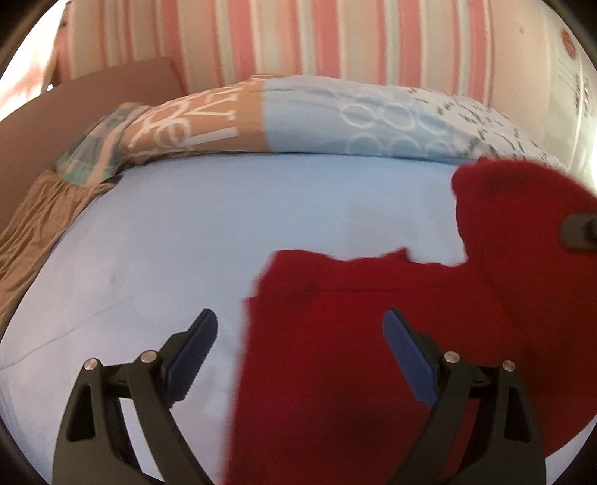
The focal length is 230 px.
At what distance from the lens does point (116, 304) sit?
0.774 feet

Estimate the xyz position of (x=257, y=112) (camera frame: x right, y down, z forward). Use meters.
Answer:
(-0.104, -0.334, 0.503)

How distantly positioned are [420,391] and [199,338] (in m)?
0.093

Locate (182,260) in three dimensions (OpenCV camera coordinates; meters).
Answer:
(-0.164, 0.022, 0.294)

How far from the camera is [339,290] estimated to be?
0.769ft

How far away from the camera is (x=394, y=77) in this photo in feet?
3.483

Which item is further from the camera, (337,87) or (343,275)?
(337,87)

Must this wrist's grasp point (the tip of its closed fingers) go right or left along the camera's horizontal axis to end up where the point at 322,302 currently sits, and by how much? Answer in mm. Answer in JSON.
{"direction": "right", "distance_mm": 24}

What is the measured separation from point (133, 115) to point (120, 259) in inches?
31.56

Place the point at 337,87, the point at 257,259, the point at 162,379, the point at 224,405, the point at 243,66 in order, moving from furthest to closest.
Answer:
the point at 243,66
the point at 337,87
the point at 257,259
the point at 224,405
the point at 162,379

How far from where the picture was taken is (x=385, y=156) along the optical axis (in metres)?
0.515

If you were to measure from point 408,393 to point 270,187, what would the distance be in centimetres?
39.1

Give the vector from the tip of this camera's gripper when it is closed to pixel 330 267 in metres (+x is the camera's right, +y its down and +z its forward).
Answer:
(0.035, -0.010, 0.128)

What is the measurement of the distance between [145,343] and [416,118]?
68.6 cm

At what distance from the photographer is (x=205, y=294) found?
25.0cm

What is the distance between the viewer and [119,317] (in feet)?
0.725

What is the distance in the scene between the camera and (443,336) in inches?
7.06

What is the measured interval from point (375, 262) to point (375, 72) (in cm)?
140.6

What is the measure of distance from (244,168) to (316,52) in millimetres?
1152

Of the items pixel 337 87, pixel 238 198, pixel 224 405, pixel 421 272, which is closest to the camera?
pixel 224 405

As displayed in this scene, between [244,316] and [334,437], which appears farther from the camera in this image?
[244,316]

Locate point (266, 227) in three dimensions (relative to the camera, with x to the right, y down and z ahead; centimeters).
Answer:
(-4.8, -2.7, 33.7)

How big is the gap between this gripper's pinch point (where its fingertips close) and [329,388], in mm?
90

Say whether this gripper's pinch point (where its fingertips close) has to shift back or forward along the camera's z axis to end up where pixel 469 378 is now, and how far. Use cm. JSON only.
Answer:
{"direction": "back", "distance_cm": 7.8}

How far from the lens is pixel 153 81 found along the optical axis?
94.2 cm

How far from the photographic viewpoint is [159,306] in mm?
237

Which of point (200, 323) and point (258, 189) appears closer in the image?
point (200, 323)
